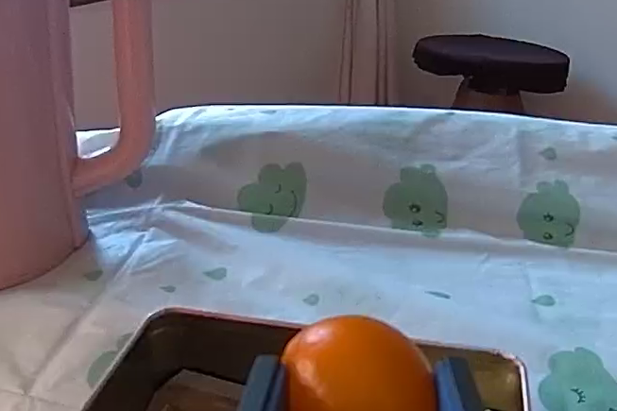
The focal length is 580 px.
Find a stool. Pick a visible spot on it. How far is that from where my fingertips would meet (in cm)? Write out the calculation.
Where the fingertips would meet: at (359, 378), depth ≈ 13.1 cm
Stool: at (491, 69), depth ≈ 194.4 cm
Forward = object depth - fingertip depth = 194.4 - 13.1 = 181.3 cm
Right of the fingertips ≈ 46.1 cm
Down from the fingertips ≈ -59.3 cm
Distance = √(forward² + right² + down²) = √(181.3² + 46.1² + (-59.3)²) = 196.2 cm
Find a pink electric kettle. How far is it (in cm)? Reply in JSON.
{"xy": [0, 111], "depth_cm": 27.6}
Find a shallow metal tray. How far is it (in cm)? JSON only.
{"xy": [151, 348], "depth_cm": 22.2}
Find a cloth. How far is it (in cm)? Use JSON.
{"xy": [472, 225], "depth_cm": 38.4}
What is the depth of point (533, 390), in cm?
25.2
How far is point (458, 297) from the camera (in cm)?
31.5
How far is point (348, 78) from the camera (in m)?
2.393
